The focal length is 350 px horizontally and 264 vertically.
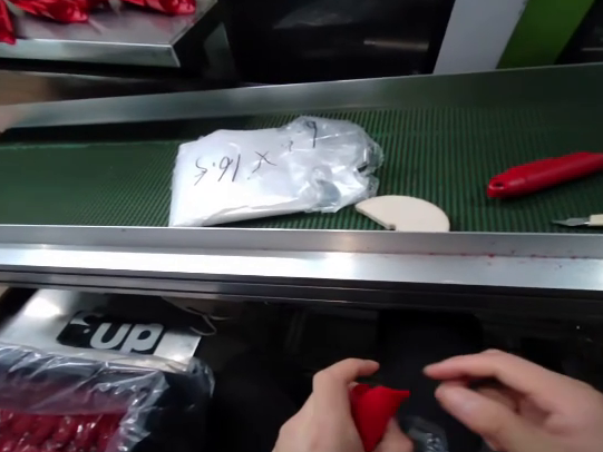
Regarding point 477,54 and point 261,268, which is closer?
point 261,268

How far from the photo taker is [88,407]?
333 millimetres

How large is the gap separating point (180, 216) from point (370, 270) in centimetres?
21.3

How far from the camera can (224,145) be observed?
1.491 ft

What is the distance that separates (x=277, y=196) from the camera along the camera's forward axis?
38.2 centimetres

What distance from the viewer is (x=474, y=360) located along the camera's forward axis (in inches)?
7.01

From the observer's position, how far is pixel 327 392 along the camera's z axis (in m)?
0.179

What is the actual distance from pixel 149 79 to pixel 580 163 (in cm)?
60.4

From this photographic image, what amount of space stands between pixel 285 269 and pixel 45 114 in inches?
23.52

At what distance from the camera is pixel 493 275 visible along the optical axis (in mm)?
281

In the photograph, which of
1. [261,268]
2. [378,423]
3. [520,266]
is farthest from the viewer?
[261,268]

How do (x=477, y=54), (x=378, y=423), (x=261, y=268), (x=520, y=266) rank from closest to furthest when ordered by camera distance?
(x=378, y=423), (x=520, y=266), (x=261, y=268), (x=477, y=54)

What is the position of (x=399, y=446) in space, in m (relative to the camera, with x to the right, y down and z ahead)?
(0.057, 0.171, 0.175)

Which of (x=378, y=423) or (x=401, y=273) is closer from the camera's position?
(x=378, y=423)

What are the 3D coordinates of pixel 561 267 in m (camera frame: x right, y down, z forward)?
(0.210, 0.043, 0.271)

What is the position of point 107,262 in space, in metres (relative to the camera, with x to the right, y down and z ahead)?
(-0.196, 0.051, 0.372)

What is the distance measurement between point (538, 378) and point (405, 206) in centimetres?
22.8

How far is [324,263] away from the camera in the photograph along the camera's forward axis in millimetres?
323

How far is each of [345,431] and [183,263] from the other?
0.254 meters

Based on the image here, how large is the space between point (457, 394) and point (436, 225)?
8.04 inches

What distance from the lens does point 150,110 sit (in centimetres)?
63.1

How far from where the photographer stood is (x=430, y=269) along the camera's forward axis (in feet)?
0.981
